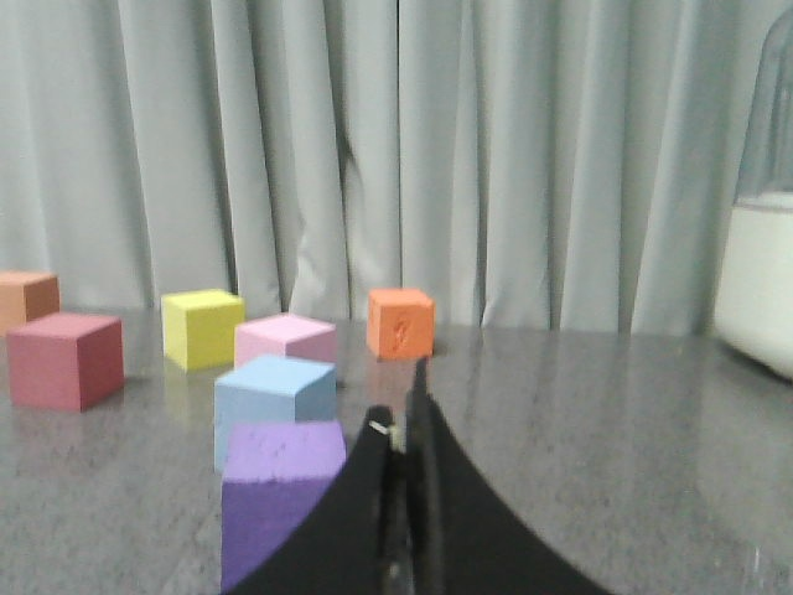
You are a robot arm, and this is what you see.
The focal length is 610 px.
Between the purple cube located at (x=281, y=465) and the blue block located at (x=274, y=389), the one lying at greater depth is the blue block.
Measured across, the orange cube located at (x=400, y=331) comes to 0.072 meters.
